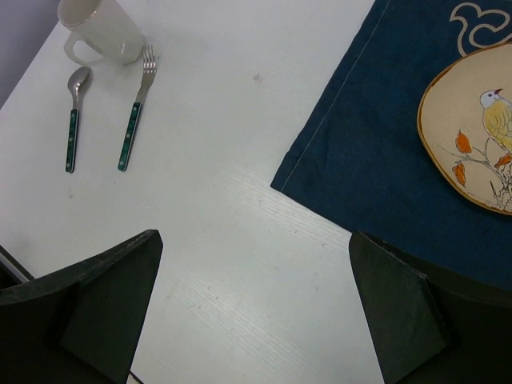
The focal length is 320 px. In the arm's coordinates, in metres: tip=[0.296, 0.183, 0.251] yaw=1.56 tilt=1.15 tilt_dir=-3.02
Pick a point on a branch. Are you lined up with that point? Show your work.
Branch: pixel (486, 161)
Spot straight below the gripper: (313, 263)
Gap right in the picture ~ 0.196 m
Gap up in the picture ~ 0.106 m
Picture right, in the arm's axes = (cos(yaw), sin(yaw)) = (cos(1.56), sin(1.56)) = (0.011, 1.000)
Picture up, in the arm's axes = (-sin(yaw), cos(yaw)) = (-1.000, 0.011)
Move = gap right * picture right + gap up * picture up = 0.196 * (0.011, 1.000) + 0.106 * (-1.000, 0.011) = (-0.104, 0.197) m
New position = tip + move = (0.296, 0.183) + (-0.104, 0.197) = (0.192, 0.380) m
Distance to move = sqrt((-0.104)**2 + 0.197**2) = 0.223 m
Lined up (within 0.02 m)? 0.223 >= 0.02, so no
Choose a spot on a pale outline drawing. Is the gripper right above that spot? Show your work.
Pale outline drawing: pixel (462, 18)
Spot straight below the gripper: (313, 263)
Gap right in the picture ~ 0.205 m
Gap up in the picture ~ 0.300 m
Picture right, in the arm's axes = (cos(yaw), sin(yaw)) = (cos(1.56), sin(1.56)) = (0.011, 1.000)
Picture up, in the arm's axes = (-sin(yaw), cos(yaw)) = (-1.000, 0.011)
Move = gap right * picture right + gap up * picture up = 0.205 * (0.011, 1.000) + 0.300 * (-1.000, 0.011) = (-0.298, 0.208) m
New position = tip + move = (0.296, 0.183) + (-0.298, 0.208) = (-0.002, 0.391) m
Distance to move = sqrt((-0.298)**2 + 0.208**2) = 0.363 m
Lined up (within 0.02 m)? 0.363 >= 0.02, so no
